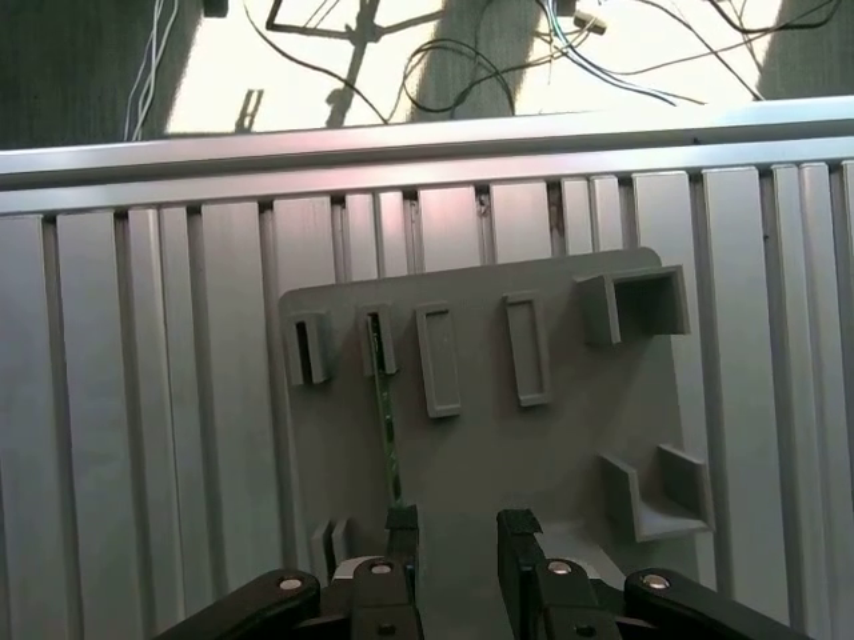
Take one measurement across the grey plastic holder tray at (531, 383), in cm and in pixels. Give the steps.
True span ≈ 20.5 cm
Opposite edges: (299, 476), (681, 428)
Apparent span = √((681 - 299)² + (476 - 428)²) = 385 px
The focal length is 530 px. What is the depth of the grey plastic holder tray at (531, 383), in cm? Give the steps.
Distance = focal length · true span / apparent span = 530 · 20.5 / 385 = 28.2 cm
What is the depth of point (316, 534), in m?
0.262
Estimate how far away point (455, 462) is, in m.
0.280
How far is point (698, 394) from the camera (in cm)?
28.8
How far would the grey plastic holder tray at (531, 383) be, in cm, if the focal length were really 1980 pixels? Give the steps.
Distance = focal length · true span / apparent span = 1980 · 20.5 / 385 = 105.4 cm
